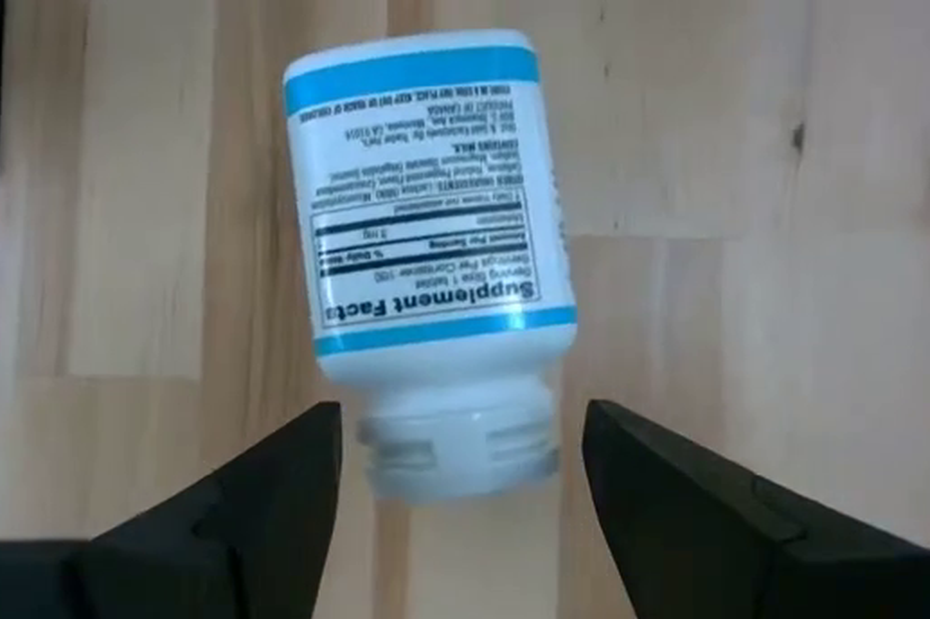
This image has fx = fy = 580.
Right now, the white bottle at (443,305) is 26 mm from the gripper tips.
